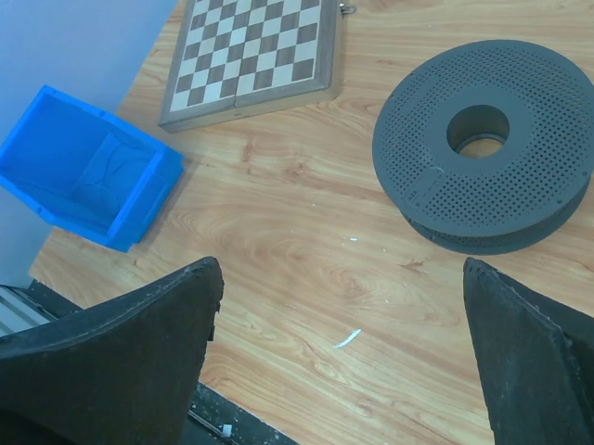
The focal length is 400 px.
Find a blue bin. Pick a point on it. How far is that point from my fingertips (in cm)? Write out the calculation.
Where the fingertips would meet: at (337, 268), depth ≈ 14.9 cm
Blue bin: at (87, 171), depth ≈ 65.5 cm
Forward = object depth - fingertip depth = 65.5 - 14.9 = 50.6 cm
Right of the fingertips ≈ -43.5 cm
Down from the fingertips ≈ -10.0 cm
Straight-line distance = sqrt(forward^2 + right^2 + down^2) = sqrt(50.6^2 + (-43.5)^2 + (-10.0)^2) = 67.5 cm
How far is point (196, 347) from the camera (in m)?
0.124
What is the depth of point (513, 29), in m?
0.454
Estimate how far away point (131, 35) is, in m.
0.702
